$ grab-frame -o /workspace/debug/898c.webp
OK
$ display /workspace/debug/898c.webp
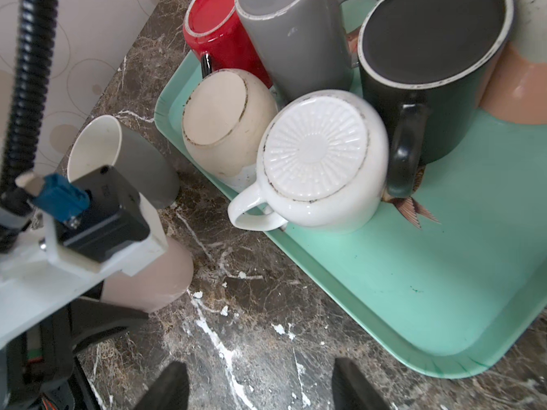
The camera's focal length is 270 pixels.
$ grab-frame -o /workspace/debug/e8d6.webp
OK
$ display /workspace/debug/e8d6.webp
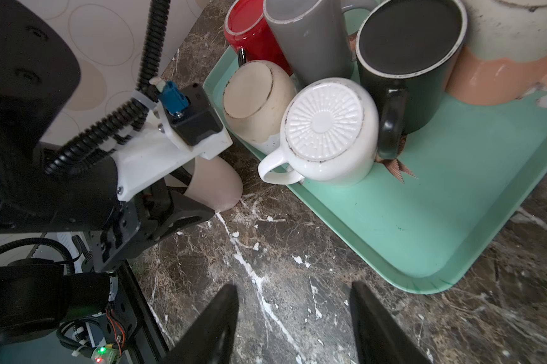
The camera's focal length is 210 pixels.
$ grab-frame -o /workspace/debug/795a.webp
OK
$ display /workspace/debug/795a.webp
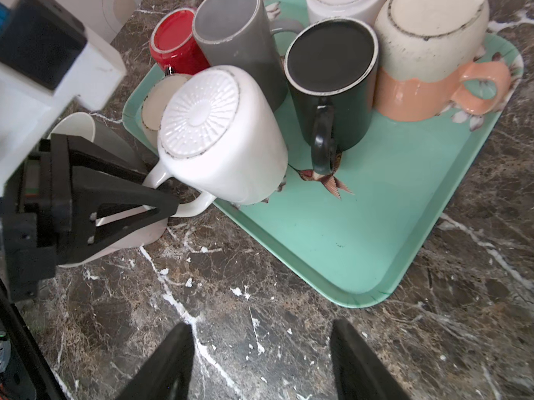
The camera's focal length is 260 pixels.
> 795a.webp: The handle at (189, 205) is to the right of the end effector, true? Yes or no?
No
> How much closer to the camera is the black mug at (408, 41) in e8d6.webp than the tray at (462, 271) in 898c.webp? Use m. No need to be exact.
0.04 m
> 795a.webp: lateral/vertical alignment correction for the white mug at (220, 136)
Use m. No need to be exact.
0.03 m left; 0.04 m up
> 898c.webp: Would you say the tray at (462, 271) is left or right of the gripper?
Right
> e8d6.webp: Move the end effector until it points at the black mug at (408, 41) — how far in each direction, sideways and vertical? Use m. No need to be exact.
0.09 m right; 0.10 m up
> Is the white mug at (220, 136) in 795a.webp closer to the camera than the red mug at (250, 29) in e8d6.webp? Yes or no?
Yes
